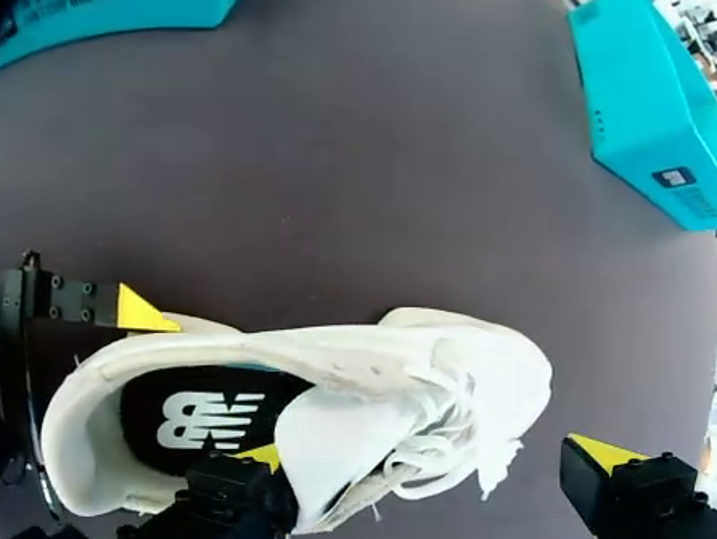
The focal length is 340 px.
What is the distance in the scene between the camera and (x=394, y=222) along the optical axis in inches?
9.11

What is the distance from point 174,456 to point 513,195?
0.31 metres

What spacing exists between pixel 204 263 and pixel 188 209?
0.116 feet

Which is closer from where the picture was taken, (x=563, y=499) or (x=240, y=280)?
(x=240, y=280)

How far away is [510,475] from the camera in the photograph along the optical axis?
0.782ft

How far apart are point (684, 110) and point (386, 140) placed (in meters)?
0.30

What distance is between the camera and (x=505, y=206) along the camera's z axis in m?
0.26

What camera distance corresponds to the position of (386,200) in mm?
231

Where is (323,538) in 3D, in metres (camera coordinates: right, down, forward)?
(-0.038, 0.187, 0.188)

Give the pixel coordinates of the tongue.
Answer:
(340, 443)

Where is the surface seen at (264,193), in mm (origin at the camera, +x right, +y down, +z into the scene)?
(-61, -48, 207)

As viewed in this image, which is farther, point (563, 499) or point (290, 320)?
point (563, 499)

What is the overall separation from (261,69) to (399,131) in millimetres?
117

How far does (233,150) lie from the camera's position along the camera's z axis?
20.3cm

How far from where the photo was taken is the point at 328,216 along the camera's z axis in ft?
0.72

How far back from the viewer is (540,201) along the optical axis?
27.8 centimetres

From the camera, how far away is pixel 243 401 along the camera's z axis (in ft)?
0.51

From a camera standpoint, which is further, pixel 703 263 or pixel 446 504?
pixel 703 263
